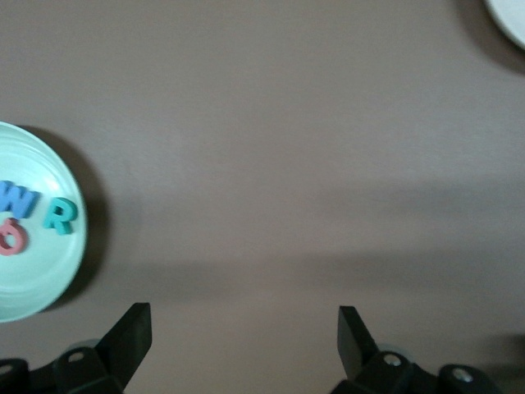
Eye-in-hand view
### Where would you grab the blue letter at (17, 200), its left or right side, to pull it in toward the middle of the image?
Right

### Should the gripper head right in the camera's view if it wants to get sideways closer to the blue letter?
No

